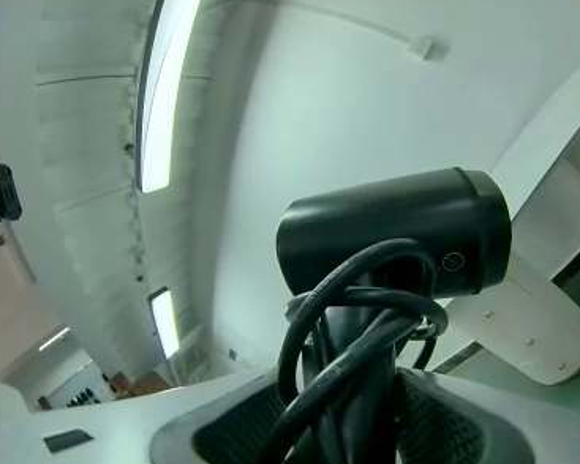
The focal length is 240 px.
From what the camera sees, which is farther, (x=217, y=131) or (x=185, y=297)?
(x=185, y=297)

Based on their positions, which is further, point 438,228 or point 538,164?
point 538,164

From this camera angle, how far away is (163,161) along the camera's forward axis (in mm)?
1305

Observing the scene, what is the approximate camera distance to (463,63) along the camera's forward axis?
0.783 metres

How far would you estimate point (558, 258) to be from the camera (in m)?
0.744

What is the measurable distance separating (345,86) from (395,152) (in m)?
0.439

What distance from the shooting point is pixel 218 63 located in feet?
4.952

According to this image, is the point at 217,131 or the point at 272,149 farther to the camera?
the point at 217,131

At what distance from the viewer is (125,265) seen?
6.160ft

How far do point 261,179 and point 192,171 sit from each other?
0.737 m

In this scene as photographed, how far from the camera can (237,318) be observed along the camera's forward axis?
260.2cm

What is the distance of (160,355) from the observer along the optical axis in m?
2.799

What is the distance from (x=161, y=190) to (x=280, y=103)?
114.7cm

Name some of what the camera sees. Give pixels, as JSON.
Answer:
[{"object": "wrapped cord", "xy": [343, 329]}]

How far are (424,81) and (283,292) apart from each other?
69.63 inches

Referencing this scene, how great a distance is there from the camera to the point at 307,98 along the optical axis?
1.274 m

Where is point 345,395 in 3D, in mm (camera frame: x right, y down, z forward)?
(20, 67, 82)

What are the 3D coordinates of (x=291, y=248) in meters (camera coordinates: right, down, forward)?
(0.001, 0.009, 0.135)
